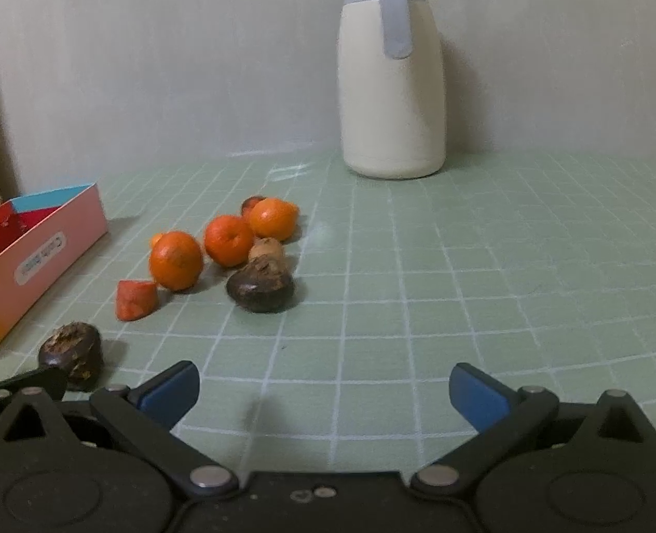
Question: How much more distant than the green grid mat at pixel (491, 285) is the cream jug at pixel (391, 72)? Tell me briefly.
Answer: The cream jug at pixel (391, 72) is 12.6 centimetres farther back.

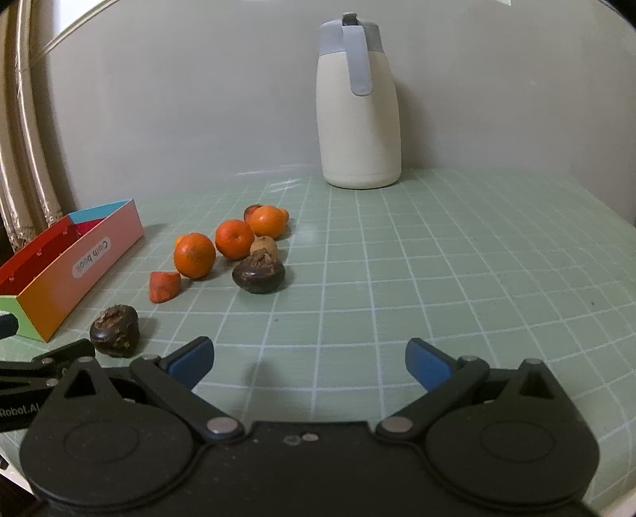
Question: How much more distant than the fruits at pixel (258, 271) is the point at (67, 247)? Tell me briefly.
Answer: The point at (67, 247) is 14.7 centimetres farther back.

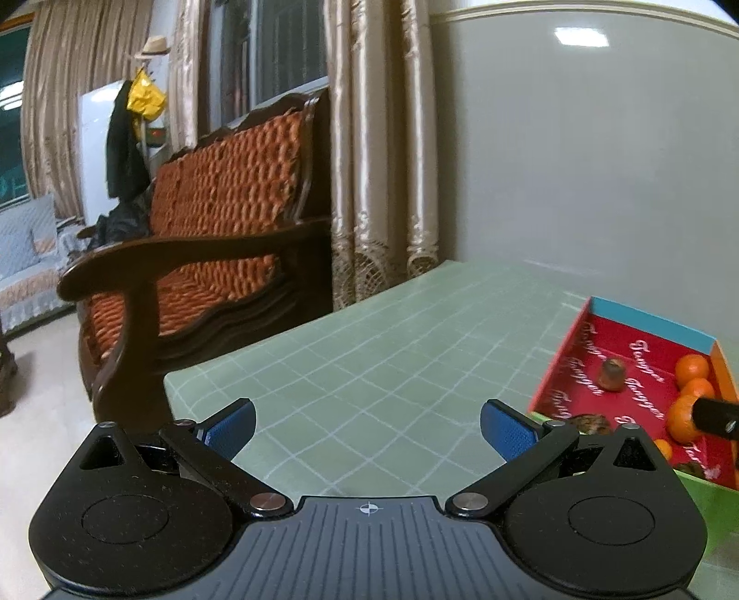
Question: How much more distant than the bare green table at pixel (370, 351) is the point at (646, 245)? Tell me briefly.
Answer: The point at (646, 245) is 8.0 centimetres farther back.

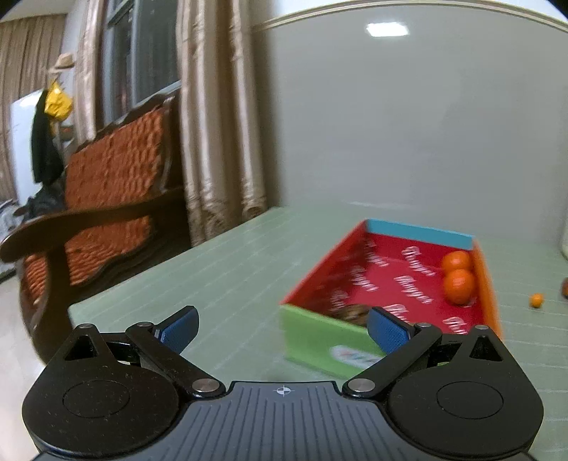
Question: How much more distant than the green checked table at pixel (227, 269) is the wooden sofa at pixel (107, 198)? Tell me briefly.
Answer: The wooden sofa at pixel (107, 198) is 57.6 centimetres farther back.

